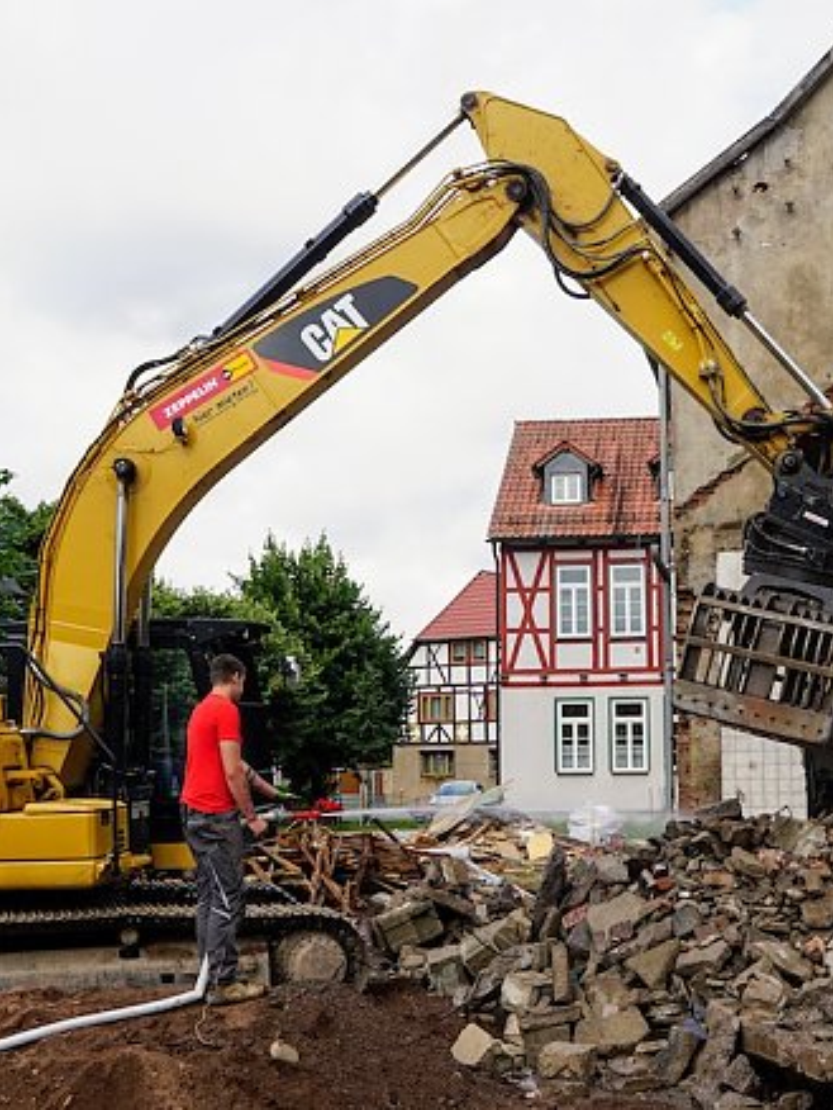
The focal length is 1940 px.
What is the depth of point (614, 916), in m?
10.586
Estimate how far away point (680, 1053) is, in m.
9.148
